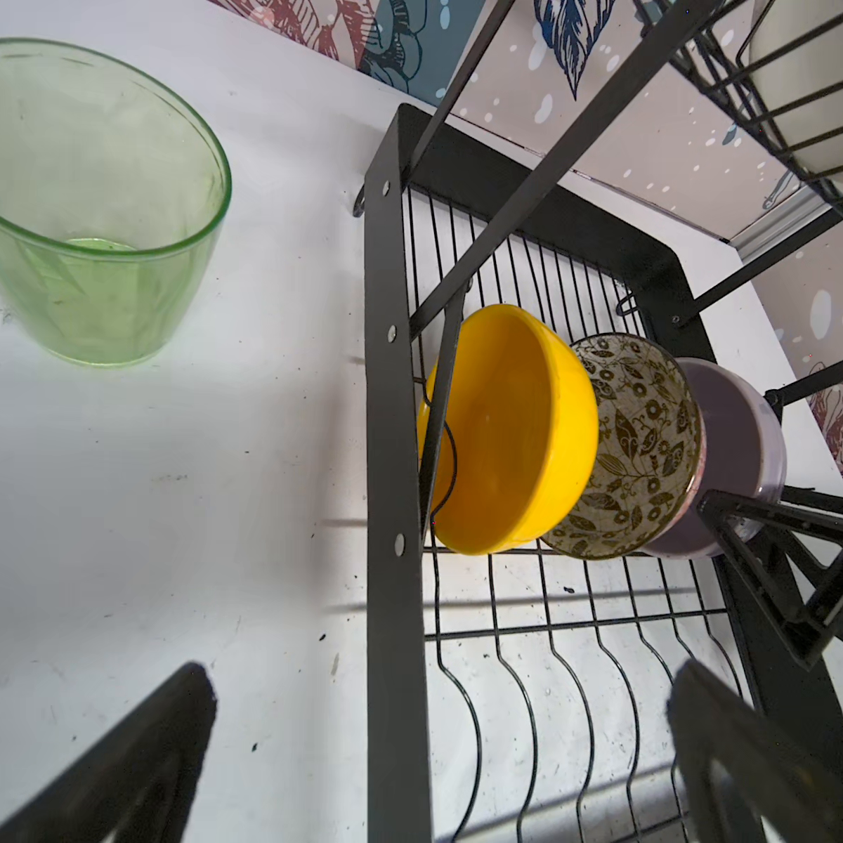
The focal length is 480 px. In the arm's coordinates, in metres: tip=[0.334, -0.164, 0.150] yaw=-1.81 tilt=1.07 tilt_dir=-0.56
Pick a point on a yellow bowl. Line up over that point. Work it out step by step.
Yellow bowl: pixel (523, 399)
Where the gripper would land: (265, 696)
Gap right in the picture ≈ 0.087 m
Gap up in the picture ≈ 0.121 m
Picture right, in the arm's axes = (cos(yaw), sin(yaw)) = (cos(-1.81), sin(-1.81)) = (-0.237, -0.972)
Picture up, in the arm's axes = (-sin(yaw), cos(yaw)) = (0.972, -0.237)
Move = gap right × picture right + gap up × picture up = 0.087 × (-0.237, -0.972) + 0.121 × (0.972, -0.237) = (0.097, -0.113) m
New position = tip + move = (0.334, -0.164) + (0.097, -0.113) = (0.431, -0.277) m
Distance to move = √(0.097² + (-0.113)²) = 0.149 m
Lined up to begin with (within 0.02 m)? 0.149 ≥ 0.02, so no
